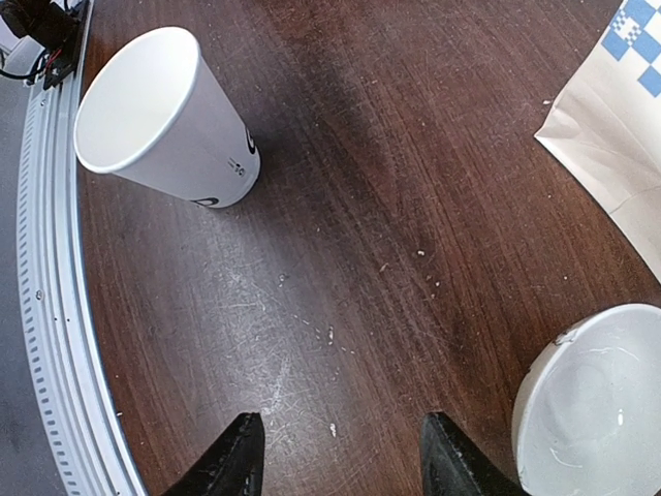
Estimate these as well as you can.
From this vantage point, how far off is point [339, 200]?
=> 229 millimetres
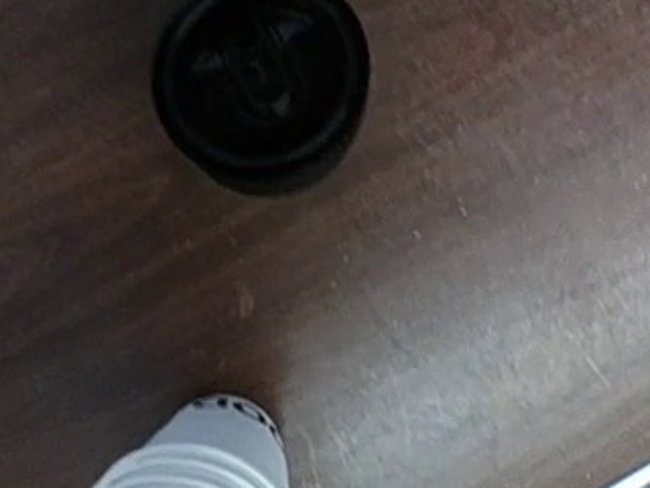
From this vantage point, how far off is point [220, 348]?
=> 360 millimetres
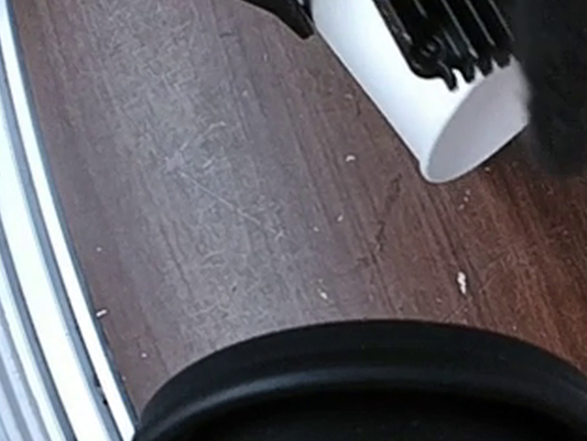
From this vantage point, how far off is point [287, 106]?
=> 301 millimetres
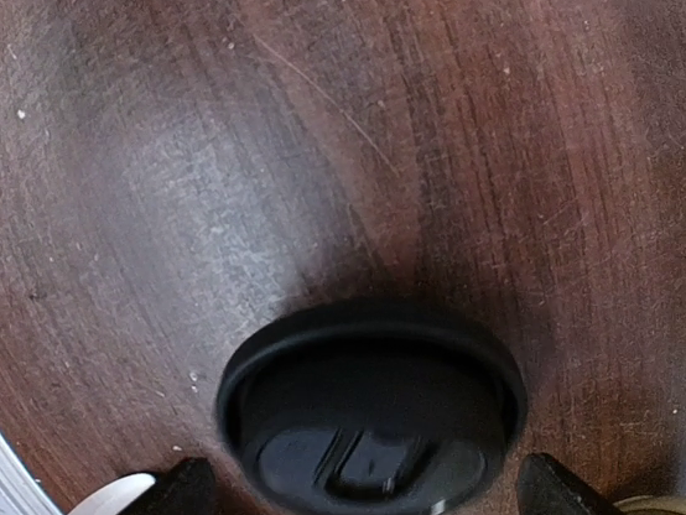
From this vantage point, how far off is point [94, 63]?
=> 113 millimetres
